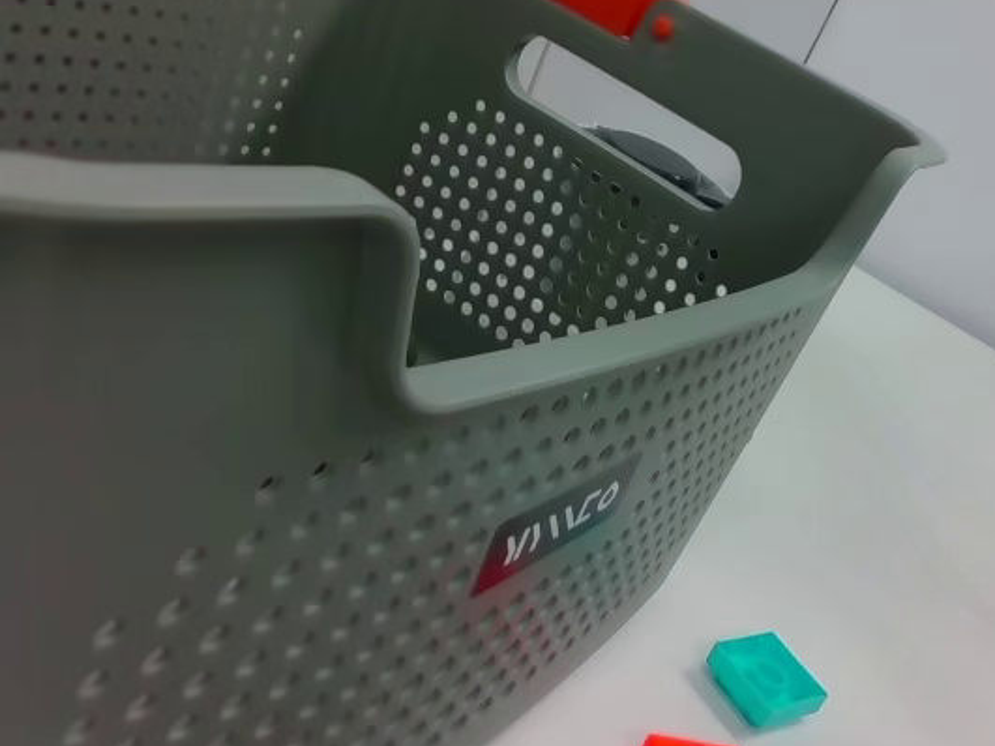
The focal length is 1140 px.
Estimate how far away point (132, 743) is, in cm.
18.4
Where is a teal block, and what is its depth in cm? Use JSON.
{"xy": [756, 671], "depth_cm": 40.4}
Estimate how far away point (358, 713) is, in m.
0.237
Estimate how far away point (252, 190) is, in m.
0.127
